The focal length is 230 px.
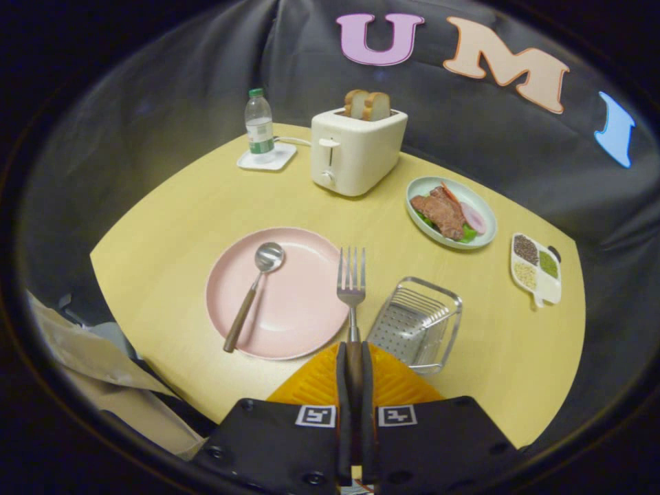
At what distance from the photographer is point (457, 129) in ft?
1.532

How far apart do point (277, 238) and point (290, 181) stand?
7.57 inches

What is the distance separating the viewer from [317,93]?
0.608 meters

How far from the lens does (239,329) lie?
0.241 metres

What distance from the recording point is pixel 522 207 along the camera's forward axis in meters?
0.449

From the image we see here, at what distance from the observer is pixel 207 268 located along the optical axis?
337mm

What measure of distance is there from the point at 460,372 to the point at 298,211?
41.2 centimetres

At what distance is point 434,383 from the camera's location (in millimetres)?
224

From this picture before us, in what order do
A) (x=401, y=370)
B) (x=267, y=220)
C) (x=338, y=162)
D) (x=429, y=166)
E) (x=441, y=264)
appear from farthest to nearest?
(x=429, y=166) > (x=267, y=220) > (x=338, y=162) > (x=441, y=264) > (x=401, y=370)

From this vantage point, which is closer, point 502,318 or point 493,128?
point 502,318

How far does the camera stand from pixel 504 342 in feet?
0.790

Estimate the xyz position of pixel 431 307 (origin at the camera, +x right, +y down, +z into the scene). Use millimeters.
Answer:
(135, 93, 271)

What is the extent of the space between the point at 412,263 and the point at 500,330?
0.657ft

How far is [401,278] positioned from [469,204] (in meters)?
0.274

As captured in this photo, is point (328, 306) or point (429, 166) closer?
point (328, 306)

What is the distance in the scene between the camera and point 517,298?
28.4cm

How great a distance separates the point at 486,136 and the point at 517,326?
54.4 centimetres

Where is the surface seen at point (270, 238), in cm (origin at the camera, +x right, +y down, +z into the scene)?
(-9.4, -1.7, 34.8)

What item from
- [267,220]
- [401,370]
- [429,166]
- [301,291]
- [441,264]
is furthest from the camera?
[429,166]

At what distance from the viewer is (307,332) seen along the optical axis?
10.52 inches

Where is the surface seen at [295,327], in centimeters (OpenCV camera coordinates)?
(-4.7, 11.9, 27.6)

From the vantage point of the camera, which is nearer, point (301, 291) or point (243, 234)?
point (301, 291)

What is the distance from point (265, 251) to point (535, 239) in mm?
591
